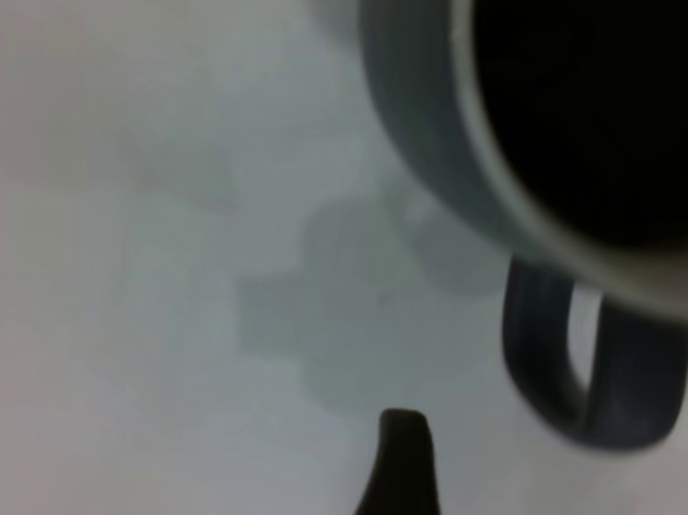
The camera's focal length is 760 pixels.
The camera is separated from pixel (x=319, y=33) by 18.8 cm.
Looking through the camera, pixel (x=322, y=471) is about 22.2 cm away.
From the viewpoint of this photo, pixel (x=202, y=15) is 18.5 cm away.
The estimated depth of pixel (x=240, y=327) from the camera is 20.8 cm.
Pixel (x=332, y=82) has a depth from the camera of 19.2 cm.
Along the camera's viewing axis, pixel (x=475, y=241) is 20.5 cm out.
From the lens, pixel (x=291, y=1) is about 18.6 cm away.
